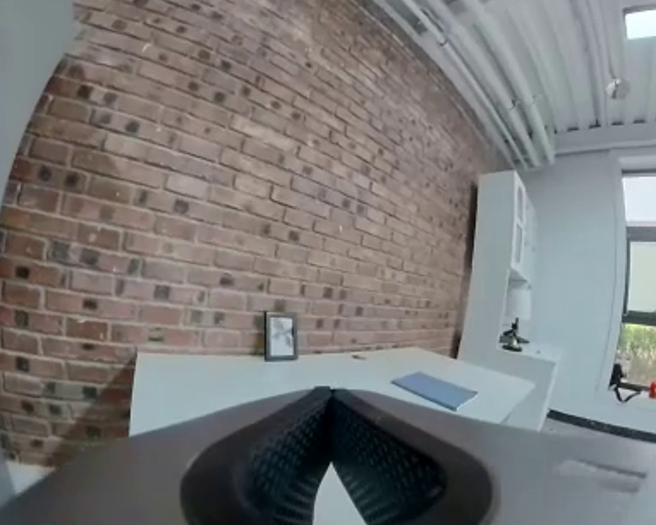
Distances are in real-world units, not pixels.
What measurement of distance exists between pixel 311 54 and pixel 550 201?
2.58 m

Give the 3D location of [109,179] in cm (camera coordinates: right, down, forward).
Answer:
(-53.2, -20.5, 50.2)

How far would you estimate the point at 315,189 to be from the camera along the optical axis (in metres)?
0.87

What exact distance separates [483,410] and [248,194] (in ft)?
2.86

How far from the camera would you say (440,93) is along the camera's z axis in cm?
139.2

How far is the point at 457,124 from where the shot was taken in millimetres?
1528

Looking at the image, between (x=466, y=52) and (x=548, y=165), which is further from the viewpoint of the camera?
(x=548, y=165)

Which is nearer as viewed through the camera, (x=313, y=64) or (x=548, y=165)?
(x=313, y=64)

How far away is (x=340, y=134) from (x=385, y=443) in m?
1.02

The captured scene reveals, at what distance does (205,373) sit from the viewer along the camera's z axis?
558 mm

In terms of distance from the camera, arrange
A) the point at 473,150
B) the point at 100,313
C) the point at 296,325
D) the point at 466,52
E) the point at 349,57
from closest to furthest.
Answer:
the point at 100,313 → the point at 296,325 → the point at 349,57 → the point at 466,52 → the point at 473,150

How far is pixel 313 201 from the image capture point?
2.865 ft

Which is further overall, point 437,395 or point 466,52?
point 466,52

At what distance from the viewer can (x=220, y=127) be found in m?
0.66

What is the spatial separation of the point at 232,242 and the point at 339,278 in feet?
1.37

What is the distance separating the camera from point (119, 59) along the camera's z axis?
46.6 centimetres

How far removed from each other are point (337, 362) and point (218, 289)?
449 mm

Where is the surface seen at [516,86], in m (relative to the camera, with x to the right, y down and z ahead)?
(1.279, -1.203, 1.331)

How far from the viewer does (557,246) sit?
1971mm

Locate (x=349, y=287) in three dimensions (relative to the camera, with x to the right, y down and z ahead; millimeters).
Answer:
(83, 97, 995)

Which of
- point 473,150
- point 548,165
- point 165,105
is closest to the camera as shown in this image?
point 165,105

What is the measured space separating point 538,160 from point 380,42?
2.09 meters

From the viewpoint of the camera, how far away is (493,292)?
1.41 meters
